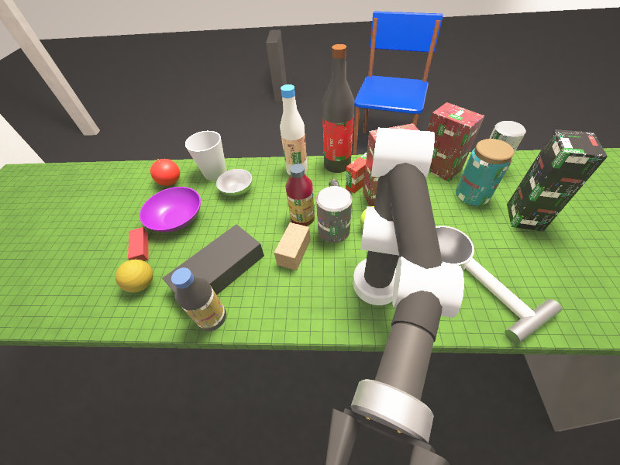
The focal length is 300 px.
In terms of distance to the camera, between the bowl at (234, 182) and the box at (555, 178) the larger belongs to the bowl.
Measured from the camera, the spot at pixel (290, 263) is 62.3cm away.
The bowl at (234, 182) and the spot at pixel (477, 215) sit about 61.7cm from each other.
